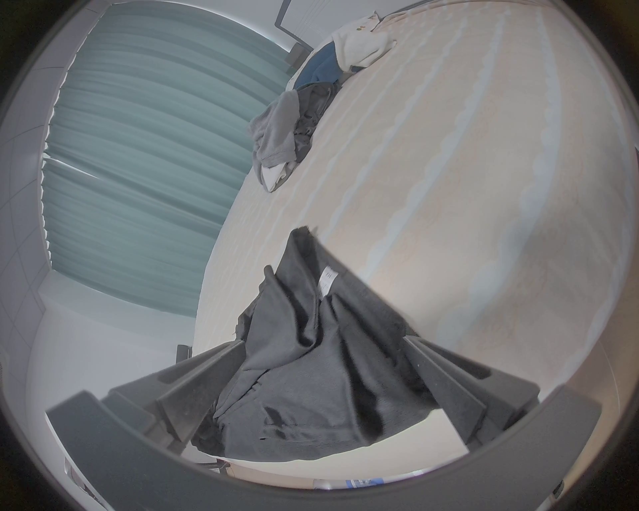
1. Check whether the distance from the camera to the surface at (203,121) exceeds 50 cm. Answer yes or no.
yes
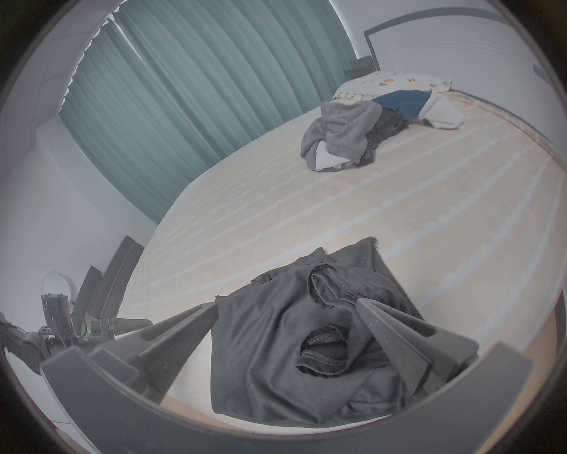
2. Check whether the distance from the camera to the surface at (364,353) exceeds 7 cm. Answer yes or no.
yes
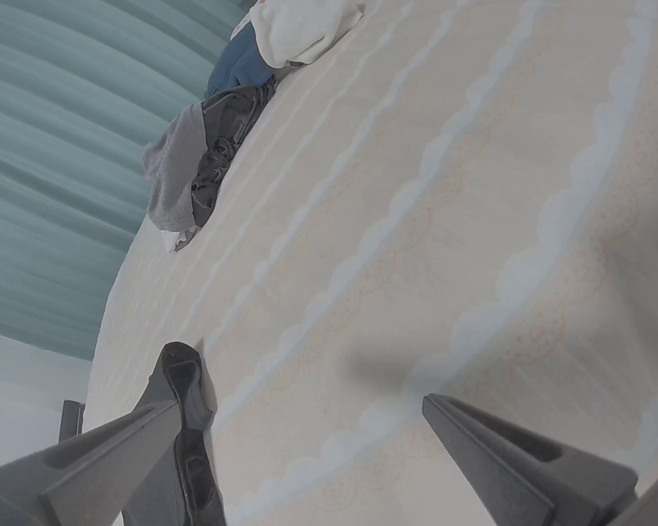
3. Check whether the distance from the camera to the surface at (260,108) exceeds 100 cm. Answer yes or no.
no
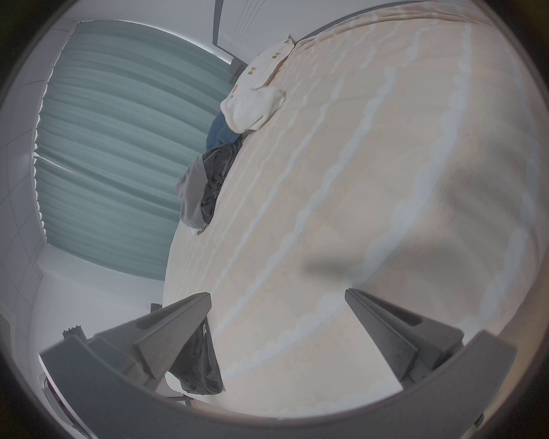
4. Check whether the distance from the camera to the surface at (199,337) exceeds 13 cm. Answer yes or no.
yes
